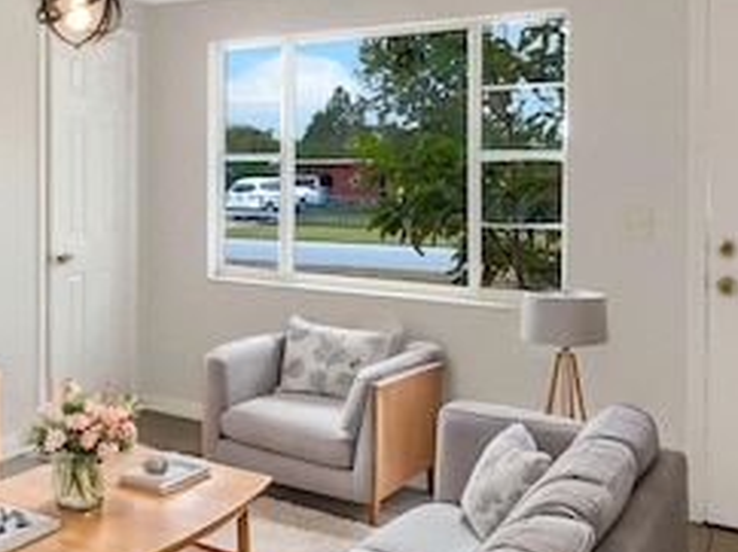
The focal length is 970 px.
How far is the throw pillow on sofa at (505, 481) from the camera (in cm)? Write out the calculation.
Edges: (533, 436), (462, 518)
Actual size ≈ 32.2 cm
Size in pixels = sqrt((533 - 462)^2 + (518 - 436)^2) = 108 px
Distance = focal length * actual size / size in pixels = 970 * 32.2 / 108 = 289.2 cm
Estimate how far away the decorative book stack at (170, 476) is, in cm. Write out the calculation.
Edges: (125, 486), (207, 462)
Actual size ≈ 29.9 cm
Size in pixels = sqrt((207 - 125)^2 + (486 - 462)^2) = 85 px
Distance = focal length * actual size / size in pixels = 970 * 29.9 / 85 = 341.2 cm
